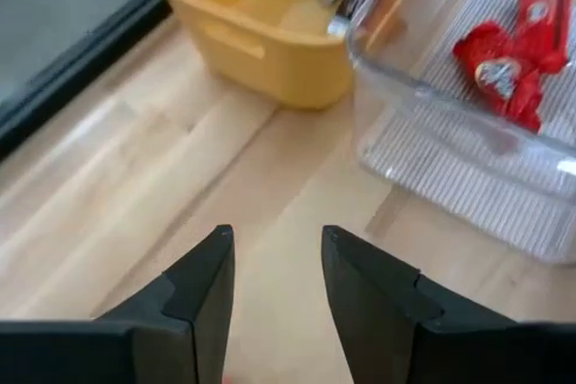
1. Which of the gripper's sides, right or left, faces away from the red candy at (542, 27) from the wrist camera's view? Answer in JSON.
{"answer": "left"}
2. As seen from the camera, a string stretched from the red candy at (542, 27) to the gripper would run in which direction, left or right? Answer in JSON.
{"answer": "left"}
